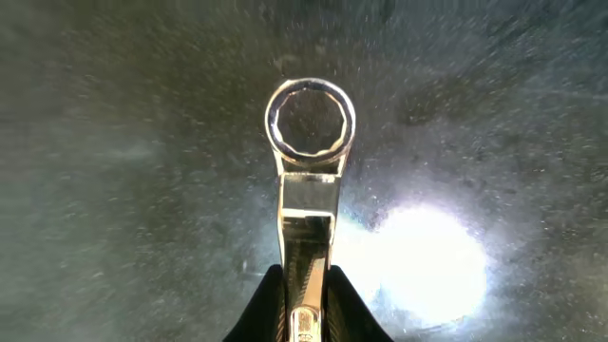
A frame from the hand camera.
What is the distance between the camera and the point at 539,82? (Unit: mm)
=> Looks like 250mm.
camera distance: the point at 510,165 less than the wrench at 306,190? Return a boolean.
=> False
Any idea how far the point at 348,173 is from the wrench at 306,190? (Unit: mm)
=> Best guess: 193mm.
